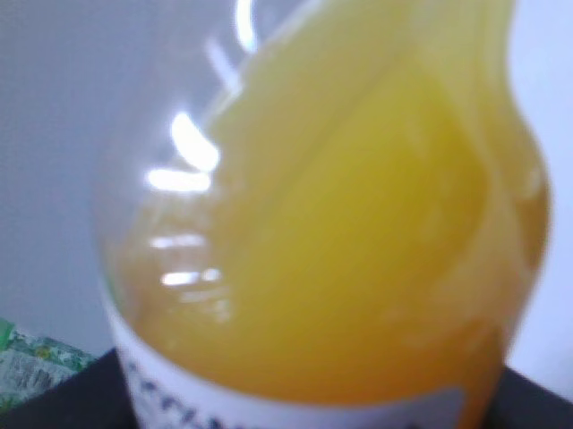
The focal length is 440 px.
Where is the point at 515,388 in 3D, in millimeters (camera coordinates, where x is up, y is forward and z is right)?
(-30, 72, 37)

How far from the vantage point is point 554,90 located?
22.4 cm

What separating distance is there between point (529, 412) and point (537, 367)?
0.118 metres

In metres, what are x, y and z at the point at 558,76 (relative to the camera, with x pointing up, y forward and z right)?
(0.065, 0.227, 0.138)

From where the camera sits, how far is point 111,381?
7.4cm

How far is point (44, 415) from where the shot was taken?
63 mm

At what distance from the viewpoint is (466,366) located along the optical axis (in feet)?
0.259

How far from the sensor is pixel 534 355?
0.167 metres

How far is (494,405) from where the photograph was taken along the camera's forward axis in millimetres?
67

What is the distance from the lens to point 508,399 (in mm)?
69

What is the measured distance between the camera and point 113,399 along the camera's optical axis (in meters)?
0.068

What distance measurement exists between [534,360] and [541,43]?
0.582 feet

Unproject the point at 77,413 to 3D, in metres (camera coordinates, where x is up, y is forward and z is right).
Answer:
(-0.030, 0.064, -0.030)

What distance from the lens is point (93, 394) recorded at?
0.227 feet
